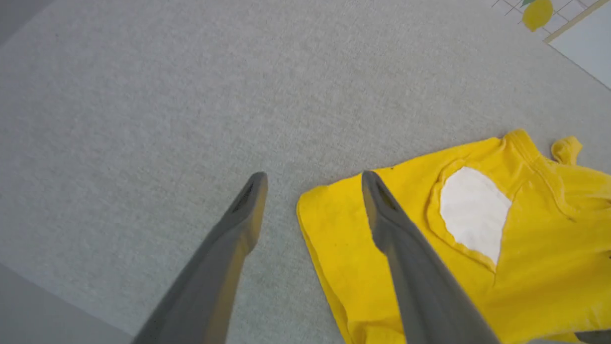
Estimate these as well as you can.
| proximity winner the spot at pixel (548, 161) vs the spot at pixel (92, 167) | The spot at pixel (92, 167) |
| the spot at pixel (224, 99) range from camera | 18.2 cm |
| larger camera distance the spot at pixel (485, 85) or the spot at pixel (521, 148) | The spot at pixel (485, 85) |
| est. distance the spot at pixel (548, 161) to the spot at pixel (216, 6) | 33.0 cm |
